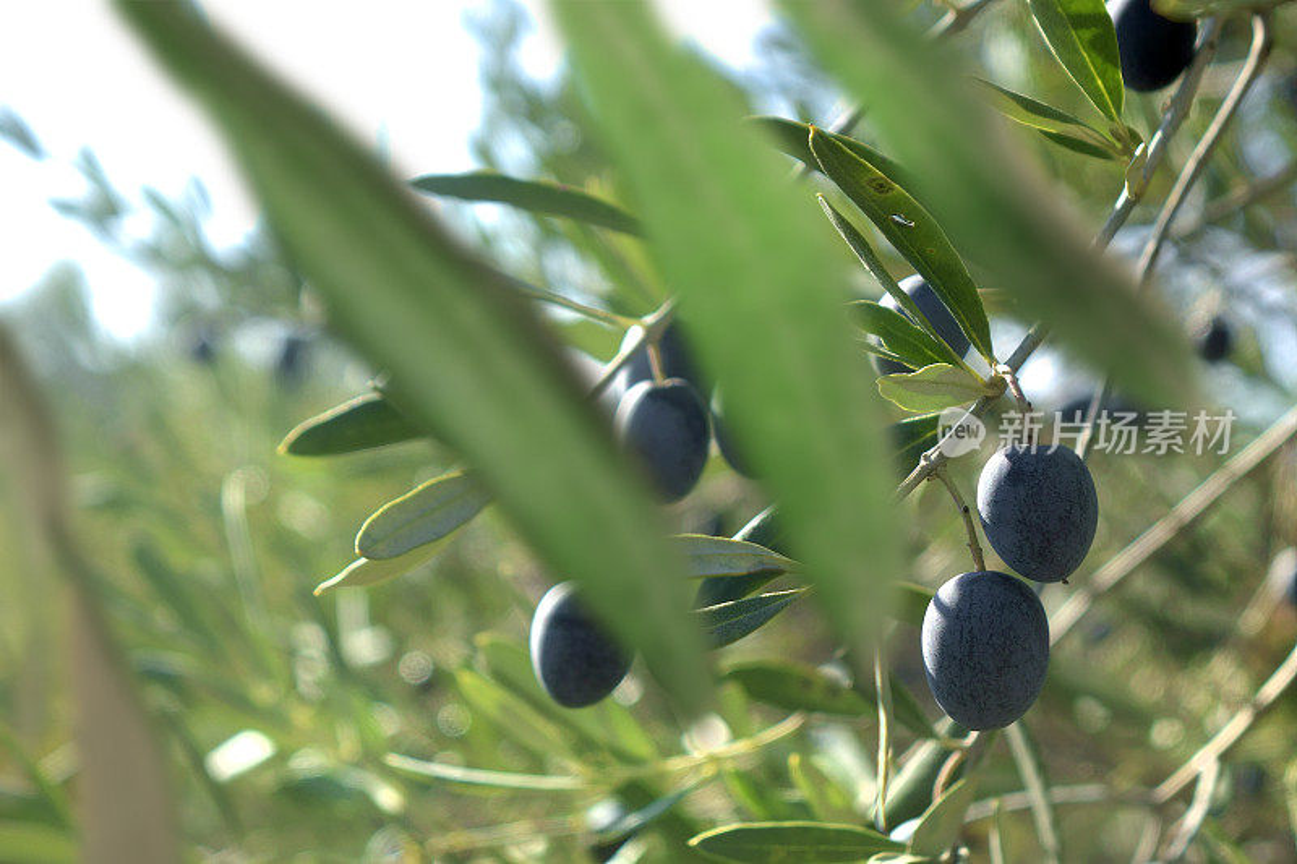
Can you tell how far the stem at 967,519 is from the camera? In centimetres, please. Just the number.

21.6

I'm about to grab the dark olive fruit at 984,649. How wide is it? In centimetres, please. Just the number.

1.7

